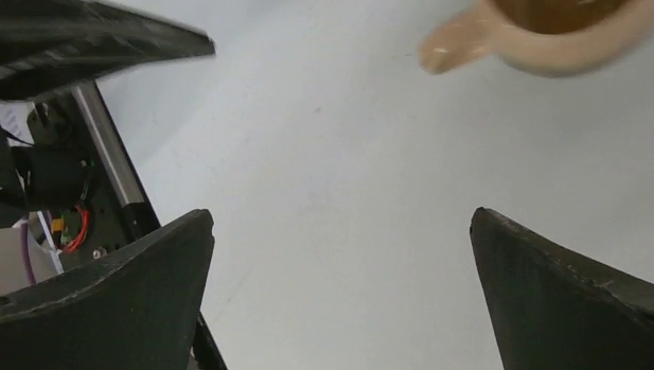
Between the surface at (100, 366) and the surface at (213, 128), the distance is 34 centimeters.
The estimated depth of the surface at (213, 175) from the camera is 41 centimeters.
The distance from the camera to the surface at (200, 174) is 41 centimeters.
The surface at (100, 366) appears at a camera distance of 8 centimeters.
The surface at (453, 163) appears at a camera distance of 32 centimeters.
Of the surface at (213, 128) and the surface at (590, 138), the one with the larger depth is the surface at (213, 128).
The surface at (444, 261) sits 32 centimeters from the camera.
